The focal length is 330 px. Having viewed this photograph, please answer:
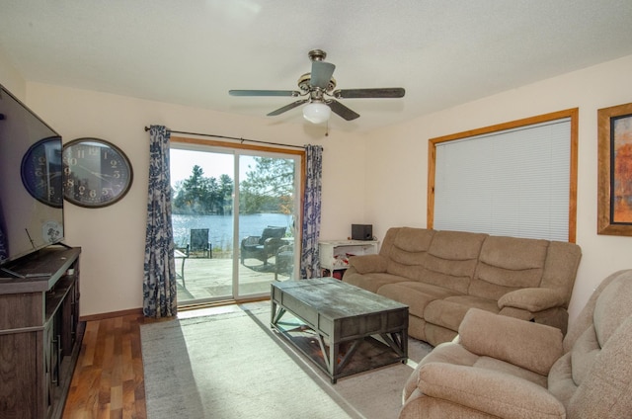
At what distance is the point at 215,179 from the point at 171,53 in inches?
73.1

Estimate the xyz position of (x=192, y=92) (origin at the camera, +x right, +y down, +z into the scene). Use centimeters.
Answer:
(-133, -125, 356)

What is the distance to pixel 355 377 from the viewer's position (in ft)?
8.04

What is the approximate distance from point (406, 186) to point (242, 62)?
2745mm

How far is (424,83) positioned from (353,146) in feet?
7.11

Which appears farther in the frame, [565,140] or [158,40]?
[565,140]

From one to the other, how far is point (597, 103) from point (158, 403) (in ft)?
13.1

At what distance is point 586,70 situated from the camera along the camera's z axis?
2807mm

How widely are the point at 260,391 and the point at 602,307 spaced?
2017 mm

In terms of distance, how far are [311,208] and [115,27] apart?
307 centimetres

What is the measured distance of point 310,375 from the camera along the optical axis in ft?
8.18

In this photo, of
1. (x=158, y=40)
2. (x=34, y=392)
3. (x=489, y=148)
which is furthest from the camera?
(x=489, y=148)

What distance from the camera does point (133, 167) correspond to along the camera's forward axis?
3.80m

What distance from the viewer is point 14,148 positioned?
68.9 inches

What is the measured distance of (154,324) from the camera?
3510mm

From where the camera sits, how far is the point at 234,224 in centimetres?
442

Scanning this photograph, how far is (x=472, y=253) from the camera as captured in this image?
3.40 meters

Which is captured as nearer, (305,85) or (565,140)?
(305,85)

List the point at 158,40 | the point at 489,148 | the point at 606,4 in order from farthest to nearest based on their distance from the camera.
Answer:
the point at 489,148, the point at 158,40, the point at 606,4

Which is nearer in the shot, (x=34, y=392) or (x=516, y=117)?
(x=34, y=392)

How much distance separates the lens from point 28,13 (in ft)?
6.91

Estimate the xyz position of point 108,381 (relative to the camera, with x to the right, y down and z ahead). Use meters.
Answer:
(-1.48, 1.23, 2.36)

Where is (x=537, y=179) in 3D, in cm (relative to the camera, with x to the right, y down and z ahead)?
(213, -29, 319)
